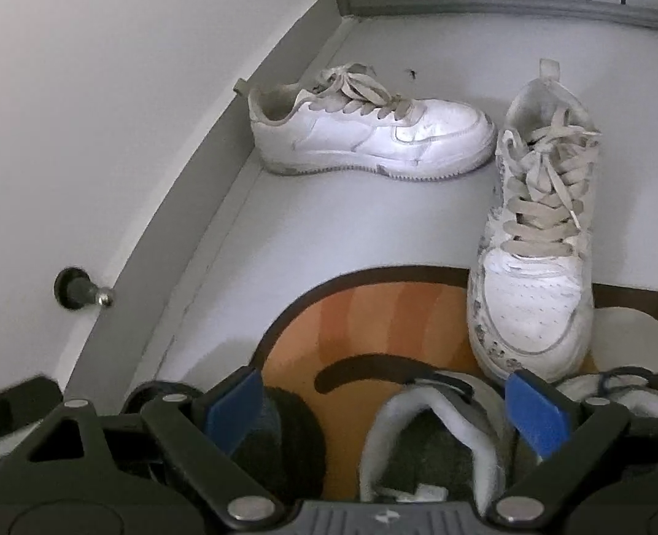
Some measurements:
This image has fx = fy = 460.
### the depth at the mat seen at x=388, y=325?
~39.5 cm

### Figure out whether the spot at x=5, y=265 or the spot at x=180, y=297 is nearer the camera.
the spot at x=5, y=265

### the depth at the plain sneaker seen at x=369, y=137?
~45.2 cm

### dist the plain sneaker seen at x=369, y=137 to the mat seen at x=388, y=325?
~19.1 cm

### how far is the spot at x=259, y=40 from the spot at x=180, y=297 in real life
~37.2 cm

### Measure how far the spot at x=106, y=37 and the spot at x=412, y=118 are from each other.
~33.2 cm

